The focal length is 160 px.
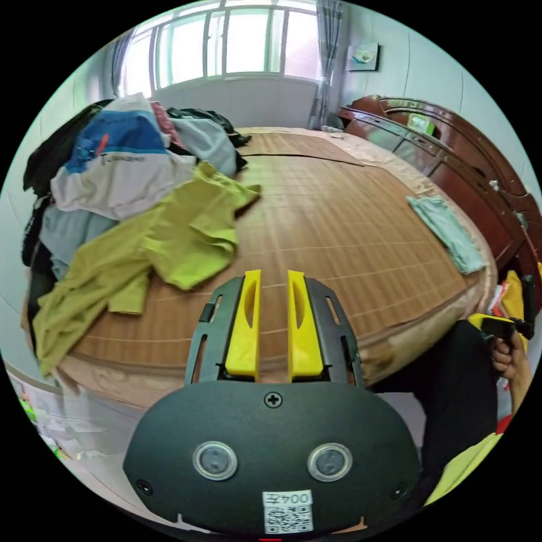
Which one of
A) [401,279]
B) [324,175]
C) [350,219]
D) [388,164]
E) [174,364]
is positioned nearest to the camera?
[174,364]

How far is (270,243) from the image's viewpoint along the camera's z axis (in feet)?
1.767

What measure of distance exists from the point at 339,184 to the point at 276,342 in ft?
3.255

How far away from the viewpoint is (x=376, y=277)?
1.562ft

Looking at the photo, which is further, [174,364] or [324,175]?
[324,175]

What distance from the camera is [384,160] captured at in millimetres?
1272

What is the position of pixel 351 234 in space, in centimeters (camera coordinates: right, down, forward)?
(31.3, -17.1, 58.9)

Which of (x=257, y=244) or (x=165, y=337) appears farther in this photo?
(x=257, y=244)

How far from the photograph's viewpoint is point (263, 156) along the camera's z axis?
1.115 metres

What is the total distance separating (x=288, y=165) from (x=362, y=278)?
3.222 ft

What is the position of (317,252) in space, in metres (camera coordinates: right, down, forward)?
(0.145, -0.079, 0.521)

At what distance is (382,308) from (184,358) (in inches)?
22.78

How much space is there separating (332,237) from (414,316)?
0.413m

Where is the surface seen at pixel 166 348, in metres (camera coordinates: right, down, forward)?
(-0.292, 0.195, 0.346)

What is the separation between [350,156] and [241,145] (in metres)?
1.196

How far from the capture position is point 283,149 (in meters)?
1.240

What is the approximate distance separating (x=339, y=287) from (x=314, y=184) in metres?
0.700

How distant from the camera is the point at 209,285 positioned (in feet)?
1.473

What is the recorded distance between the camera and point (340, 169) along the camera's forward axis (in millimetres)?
1040

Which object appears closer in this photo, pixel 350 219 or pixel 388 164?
pixel 350 219

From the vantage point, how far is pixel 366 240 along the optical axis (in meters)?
0.573

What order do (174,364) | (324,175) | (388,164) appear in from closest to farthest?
(174,364) < (324,175) < (388,164)

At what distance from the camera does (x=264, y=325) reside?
394mm
